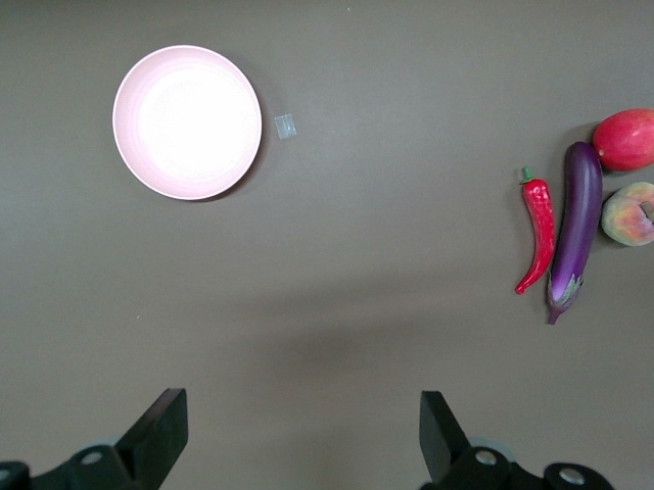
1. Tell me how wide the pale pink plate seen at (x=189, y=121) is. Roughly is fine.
~20 cm
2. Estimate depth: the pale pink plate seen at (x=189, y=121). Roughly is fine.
~53 cm
